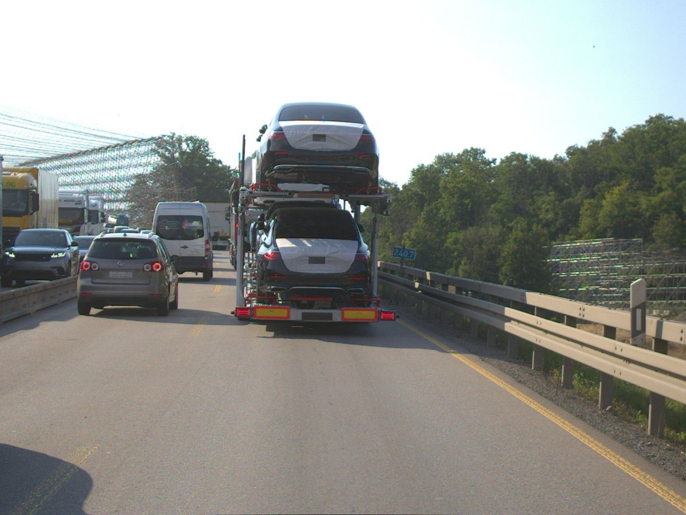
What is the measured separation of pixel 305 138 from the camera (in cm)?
2248

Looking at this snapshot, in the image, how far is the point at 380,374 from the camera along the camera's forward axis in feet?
54.2

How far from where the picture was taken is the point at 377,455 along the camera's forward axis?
34.3ft

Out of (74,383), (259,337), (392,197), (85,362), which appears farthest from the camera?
(392,197)

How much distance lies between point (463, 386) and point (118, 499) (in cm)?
733

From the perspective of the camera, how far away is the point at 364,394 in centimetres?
1445

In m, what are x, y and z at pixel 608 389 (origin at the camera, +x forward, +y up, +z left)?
(15.38, -1.36, -2.77)

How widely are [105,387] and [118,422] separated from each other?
291cm

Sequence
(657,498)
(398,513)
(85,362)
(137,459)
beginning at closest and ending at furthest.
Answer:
(398,513) < (657,498) < (137,459) < (85,362)

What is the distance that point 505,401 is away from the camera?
550 inches

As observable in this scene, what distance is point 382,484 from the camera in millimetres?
9088

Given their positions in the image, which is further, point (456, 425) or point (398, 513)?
point (456, 425)

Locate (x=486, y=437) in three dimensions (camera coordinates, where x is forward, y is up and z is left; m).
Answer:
(11.48, -1.39, -1.12)

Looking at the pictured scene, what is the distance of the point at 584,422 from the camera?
12.4 metres

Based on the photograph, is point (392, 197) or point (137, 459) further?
point (392, 197)

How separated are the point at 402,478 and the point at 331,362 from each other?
882 centimetres

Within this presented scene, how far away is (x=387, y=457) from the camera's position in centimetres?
1025

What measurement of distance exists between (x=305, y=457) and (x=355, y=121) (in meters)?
13.0

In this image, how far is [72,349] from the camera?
63.4 feet

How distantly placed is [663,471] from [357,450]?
218 centimetres

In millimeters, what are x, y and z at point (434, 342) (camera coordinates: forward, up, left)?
(21654, -1242, -1339)

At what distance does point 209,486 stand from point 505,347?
1335 centimetres

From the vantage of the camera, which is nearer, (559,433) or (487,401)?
(559,433)
